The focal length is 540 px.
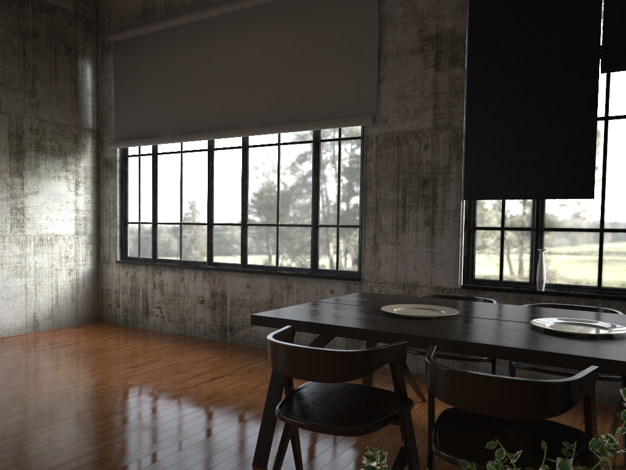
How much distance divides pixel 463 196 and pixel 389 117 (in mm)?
1220

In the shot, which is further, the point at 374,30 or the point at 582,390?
the point at 374,30

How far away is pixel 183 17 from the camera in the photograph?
24.3 feet

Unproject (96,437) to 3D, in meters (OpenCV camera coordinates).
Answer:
(-1.60, 1.37, 4.00)

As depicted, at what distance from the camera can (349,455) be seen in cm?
378

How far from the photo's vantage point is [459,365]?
5716 mm

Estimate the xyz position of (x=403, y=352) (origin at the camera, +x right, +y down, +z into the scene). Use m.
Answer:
(0.48, 0.52, 2.85)

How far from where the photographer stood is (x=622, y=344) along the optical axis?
282 centimetres

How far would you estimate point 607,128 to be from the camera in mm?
5014

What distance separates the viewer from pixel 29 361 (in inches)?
243

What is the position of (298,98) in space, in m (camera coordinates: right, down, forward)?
(-0.18, -1.88, 6.62)

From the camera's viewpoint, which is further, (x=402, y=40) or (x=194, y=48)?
(x=194, y=48)

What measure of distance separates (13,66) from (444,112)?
584cm

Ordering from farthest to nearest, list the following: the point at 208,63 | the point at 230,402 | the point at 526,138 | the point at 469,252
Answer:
1. the point at 208,63
2. the point at 469,252
3. the point at 526,138
4. the point at 230,402

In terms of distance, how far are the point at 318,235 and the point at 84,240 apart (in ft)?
13.3

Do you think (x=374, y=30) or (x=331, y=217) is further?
(x=331, y=217)

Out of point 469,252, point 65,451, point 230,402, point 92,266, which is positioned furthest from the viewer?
point 92,266

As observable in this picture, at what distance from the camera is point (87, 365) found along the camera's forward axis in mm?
6052

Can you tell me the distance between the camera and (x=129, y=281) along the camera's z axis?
838 cm

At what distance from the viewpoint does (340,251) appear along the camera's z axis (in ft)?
21.4

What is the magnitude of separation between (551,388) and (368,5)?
5131 mm

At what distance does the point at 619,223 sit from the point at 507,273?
1.11m

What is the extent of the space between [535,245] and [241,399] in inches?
126
